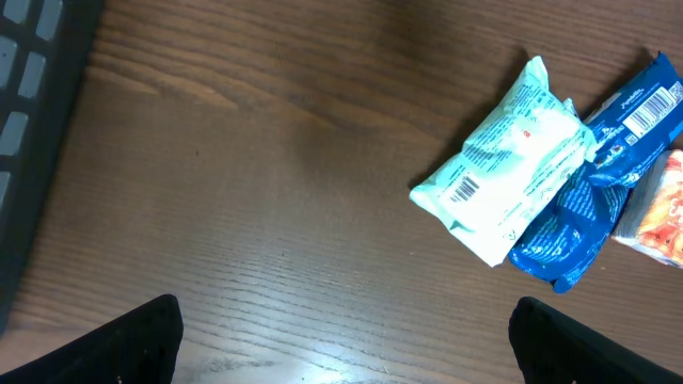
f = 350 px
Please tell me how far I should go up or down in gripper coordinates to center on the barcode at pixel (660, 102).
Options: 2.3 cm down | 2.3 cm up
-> 2.3 cm up
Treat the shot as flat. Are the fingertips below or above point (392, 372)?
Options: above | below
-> above
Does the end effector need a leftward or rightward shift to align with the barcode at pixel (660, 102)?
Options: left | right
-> right
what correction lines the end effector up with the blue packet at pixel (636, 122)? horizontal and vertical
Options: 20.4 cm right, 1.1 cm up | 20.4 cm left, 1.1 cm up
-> 20.4 cm right, 1.1 cm up
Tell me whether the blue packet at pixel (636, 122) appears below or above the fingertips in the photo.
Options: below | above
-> above
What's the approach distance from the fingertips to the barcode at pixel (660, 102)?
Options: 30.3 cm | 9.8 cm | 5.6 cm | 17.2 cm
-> 17.2 cm
